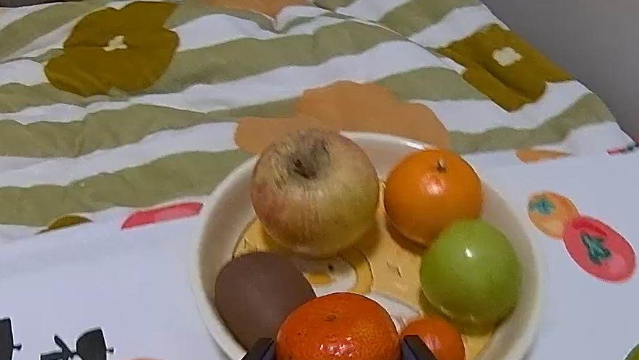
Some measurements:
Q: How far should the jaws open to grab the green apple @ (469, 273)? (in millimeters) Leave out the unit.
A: 54
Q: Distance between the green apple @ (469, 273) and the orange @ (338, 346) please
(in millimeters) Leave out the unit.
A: 128
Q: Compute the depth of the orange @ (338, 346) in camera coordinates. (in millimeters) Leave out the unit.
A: 140
